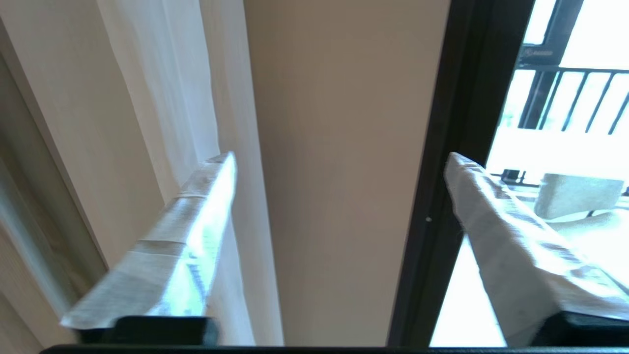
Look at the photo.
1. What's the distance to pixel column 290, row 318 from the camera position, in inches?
23.0
